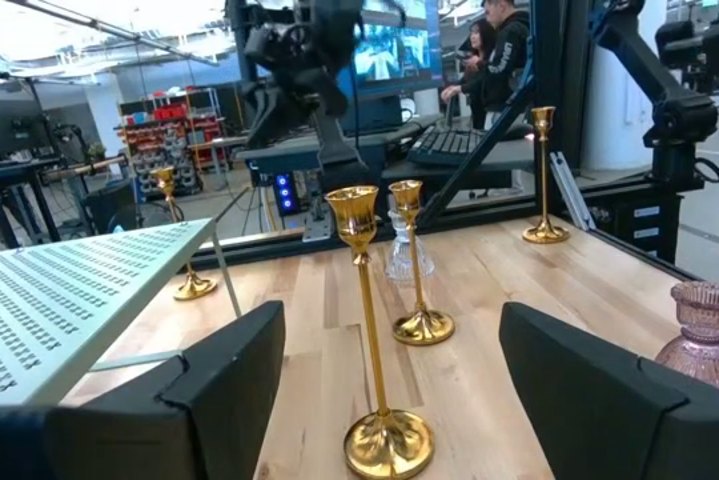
whats the distance gripper tips -> the gold candle stick holder at (388,444)
Answer in mm. Reply in plain English. Something like 208 millimeters.
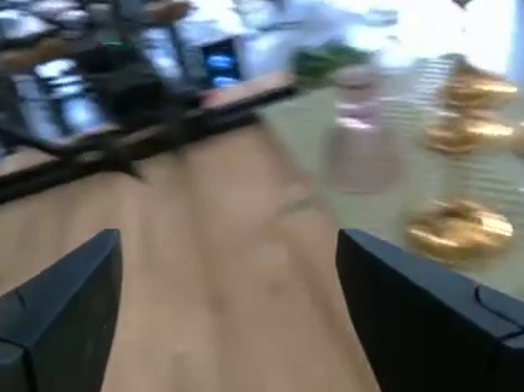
whats the distance gripper tips -> the gold candle stick holder at (459,233)
Answer in mm. Reply in plain English. Something like 253 millimeters.
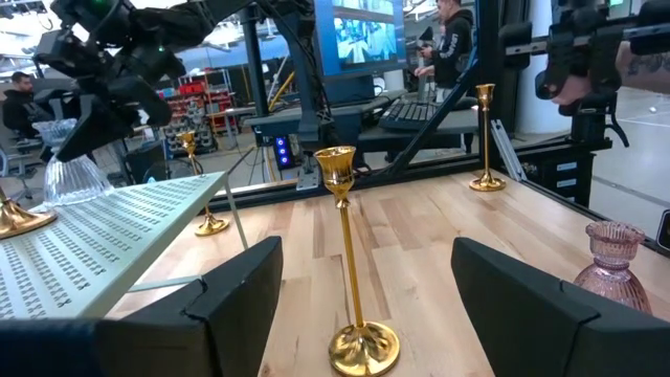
whats the distance gripper tips -> the gold candle stick holder at (363,349)
Answer in mm. Reply in plain English. Something like 208 millimeters.
